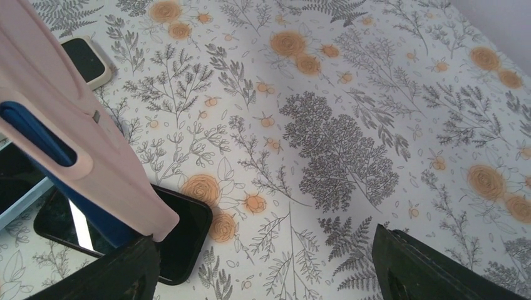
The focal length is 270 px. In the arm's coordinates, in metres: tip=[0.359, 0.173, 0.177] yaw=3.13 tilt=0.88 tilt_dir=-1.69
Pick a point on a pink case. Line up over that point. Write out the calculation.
Pink case: at (91, 175)
Going straight down, the gripper lands at: (253, 263)
Gap right in the picture ≈ -0.055 m
Gap up in the picture ≈ 0.018 m
Picture right, in the arm's axes = (cos(yaw), sin(yaw)) = (cos(3.13), sin(3.13)) = (-1.000, 0.012)
Picture up, in the arm's axes = (-sin(yaw), cos(yaw)) = (-0.012, -1.000)
Move = gap right · picture right + gap up · picture up = -0.055 · (-1.000, 0.012) + 0.018 · (-0.012, -1.000) = (0.055, -0.019) m
Target = tip + move = (0.359, 0.173) + (0.055, -0.019) = (0.414, 0.154) m
Distance to move = √(0.055² + (-0.019)²) = 0.058 m
Lined up already (within 0.02 m)? 0.058 ≥ 0.02, so no
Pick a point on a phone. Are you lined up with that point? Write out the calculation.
Phone: at (61, 225)
Going straight down, the gripper lands at: (253, 263)
Gap right in the picture ≈ -0.175 m
Gap up in the picture ≈ 0.032 m
Picture right, in the arm's axes = (cos(yaw), sin(yaw)) = (cos(3.13), sin(3.13)) = (-1.000, 0.012)
Picture up, in the arm's axes = (-sin(yaw), cos(yaw)) = (-0.012, -1.000)
Move = gap right · picture right + gap up · picture up = -0.175 · (-1.000, 0.012) + 0.032 · (-0.012, -1.000) = (0.175, -0.034) m
Target = tip + move = (0.359, 0.173) + (0.175, -0.034) = (0.534, 0.139) m
Distance to move = √(0.175² + (-0.034)²) = 0.178 m
Lined up (within 0.02 m)? 0.178 ≥ 0.02, so no
